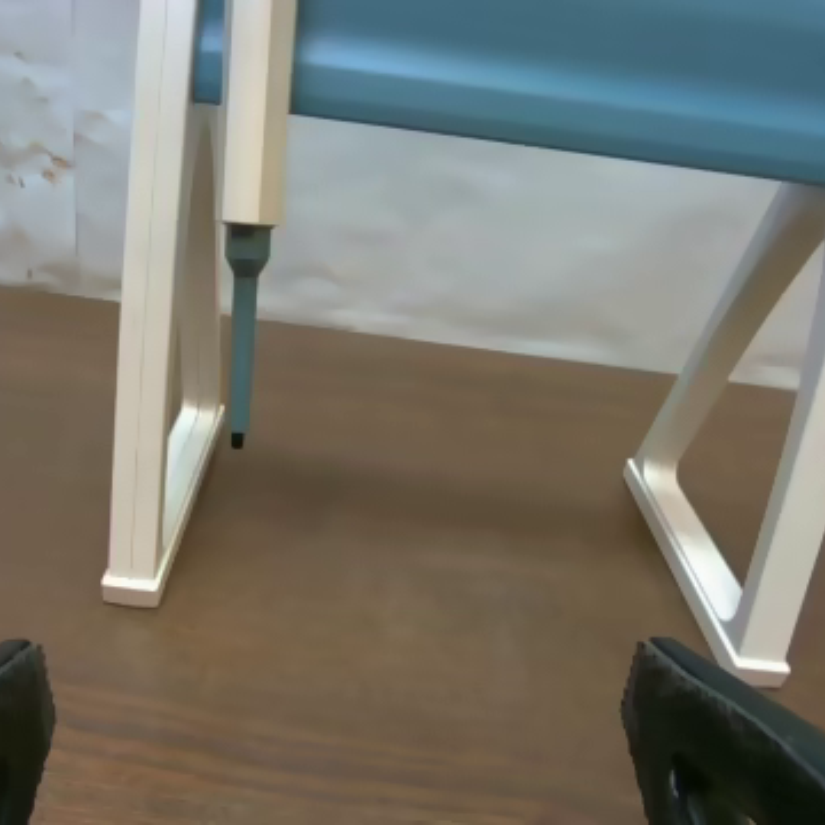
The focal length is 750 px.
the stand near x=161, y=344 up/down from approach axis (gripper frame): 4.3cm down.
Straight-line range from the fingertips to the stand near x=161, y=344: 23.1cm.
